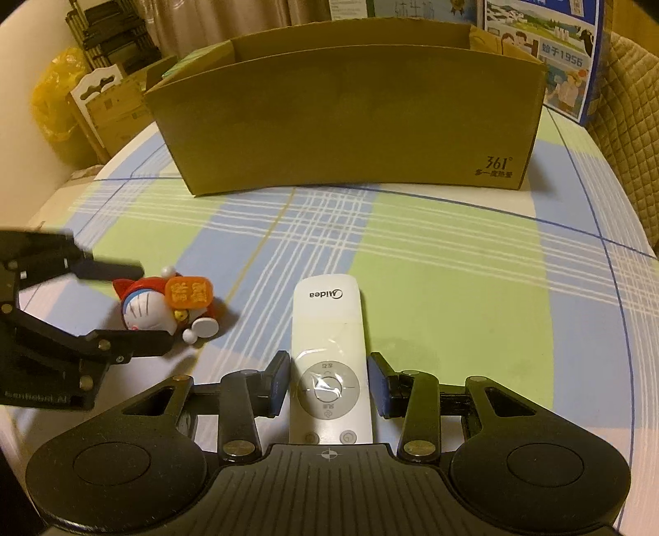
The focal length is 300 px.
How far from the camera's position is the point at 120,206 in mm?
324

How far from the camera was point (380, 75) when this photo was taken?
181mm

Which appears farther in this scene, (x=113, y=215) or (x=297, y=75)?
(x=113, y=215)

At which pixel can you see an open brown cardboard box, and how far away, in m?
[350,123], 0.219 m

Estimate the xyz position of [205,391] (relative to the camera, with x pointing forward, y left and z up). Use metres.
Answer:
(0.084, 0.037, -0.032)

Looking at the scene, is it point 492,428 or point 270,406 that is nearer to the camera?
point 492,428

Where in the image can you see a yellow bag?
(52, 104)

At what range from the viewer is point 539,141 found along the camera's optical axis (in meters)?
0.299

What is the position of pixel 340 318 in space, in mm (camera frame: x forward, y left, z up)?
(161, -6, -17)

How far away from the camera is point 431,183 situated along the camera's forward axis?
0.859 feet

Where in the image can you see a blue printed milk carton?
[548,54]

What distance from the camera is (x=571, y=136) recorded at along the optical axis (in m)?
0.308

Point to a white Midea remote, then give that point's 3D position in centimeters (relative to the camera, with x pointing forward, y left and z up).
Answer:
(329, 358), at (14.7, 0.0, -3.5)

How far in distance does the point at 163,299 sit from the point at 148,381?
61mm

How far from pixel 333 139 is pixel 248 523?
0.831 feet

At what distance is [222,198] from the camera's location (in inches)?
11.47

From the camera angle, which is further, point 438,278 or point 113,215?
point 113,215

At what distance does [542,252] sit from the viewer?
203 millimetres

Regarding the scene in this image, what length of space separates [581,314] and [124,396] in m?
0.332

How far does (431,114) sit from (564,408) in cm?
22.5

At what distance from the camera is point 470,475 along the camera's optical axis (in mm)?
45
